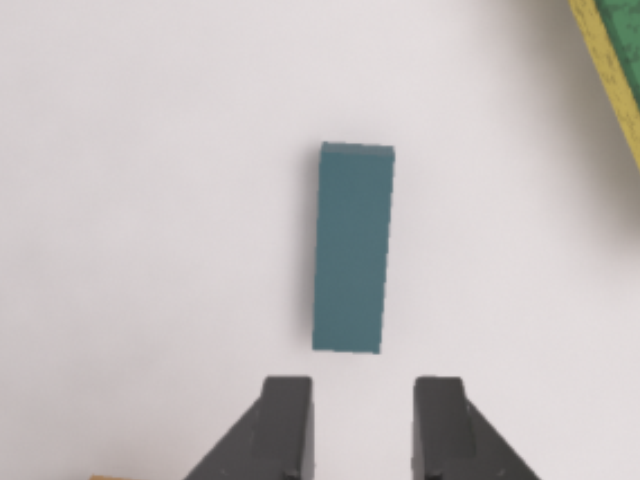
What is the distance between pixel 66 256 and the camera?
22.8cm

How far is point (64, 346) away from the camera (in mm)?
236

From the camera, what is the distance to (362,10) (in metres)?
0.202

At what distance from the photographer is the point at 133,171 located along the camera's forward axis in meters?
0.219

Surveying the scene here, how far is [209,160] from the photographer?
0.710 feet

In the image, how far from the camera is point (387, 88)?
208 millimetres

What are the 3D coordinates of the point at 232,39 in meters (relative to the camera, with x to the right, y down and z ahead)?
(-0.020, -0.047, 0.207)

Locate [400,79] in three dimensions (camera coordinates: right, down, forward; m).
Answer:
(0.020, -0.039, 0.207)

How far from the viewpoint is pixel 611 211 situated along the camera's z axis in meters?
0.214

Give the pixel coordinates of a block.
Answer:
(351,245)

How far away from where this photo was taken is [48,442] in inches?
9.72
